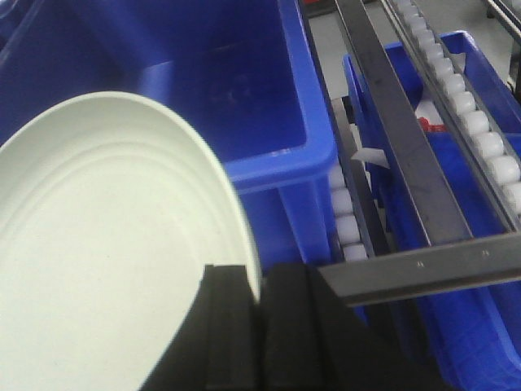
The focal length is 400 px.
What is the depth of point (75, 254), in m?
0.18
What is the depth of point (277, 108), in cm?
55.9
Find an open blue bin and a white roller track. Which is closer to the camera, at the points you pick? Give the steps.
Open blue bin: at (244, 98), depth ≈ 59.1 cm
White roller track: at (477, 121), depth ≈ 45.9 cm
Compare the depths: 45.9 < 59.1
Answer: white roller track
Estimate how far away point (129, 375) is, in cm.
15.6
